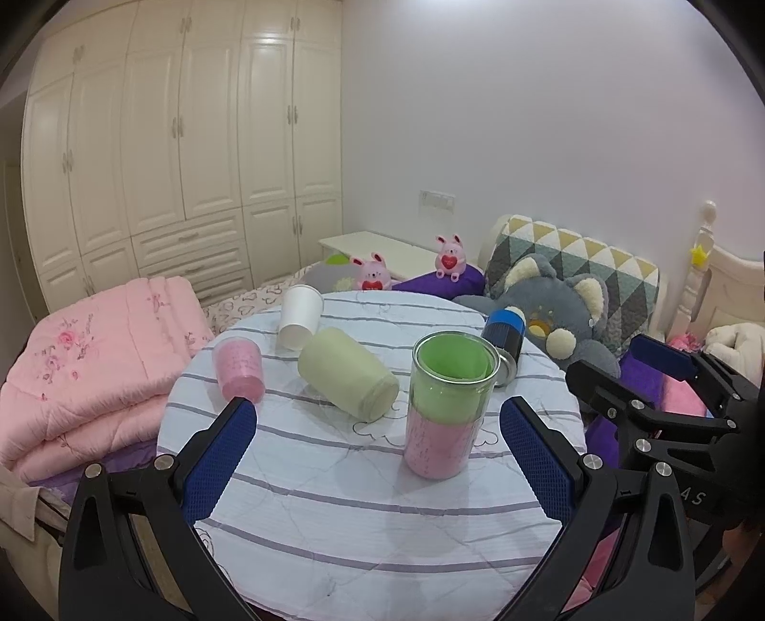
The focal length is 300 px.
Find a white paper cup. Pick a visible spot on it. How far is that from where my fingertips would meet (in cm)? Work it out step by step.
Where the fingertips would meet: at (375, 391), depth ≈ 13.1 cm
White paper cup: at (300, 316), depth ≈ 41.7 cm
Ahead = object depth - fingertip depth = 41.7 - 13.1 = 28.6 cm
Right of the fingertips ≈ -11.0 cm
Down from the fingertips ≈ -3.1 cm
Total distance = √(ahead² + right² + down²) = √(28.6² + (-11.0)² + (-3.1)²) = 30.8 cm
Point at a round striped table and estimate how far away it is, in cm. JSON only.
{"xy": [363, 507], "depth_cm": 22.1}
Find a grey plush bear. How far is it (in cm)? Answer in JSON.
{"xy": [559, 315], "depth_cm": 76.2}
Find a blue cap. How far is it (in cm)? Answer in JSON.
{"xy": [503, 342], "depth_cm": 34.7}
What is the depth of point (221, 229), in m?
1.689
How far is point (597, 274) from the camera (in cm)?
76.7
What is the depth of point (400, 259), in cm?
151.0
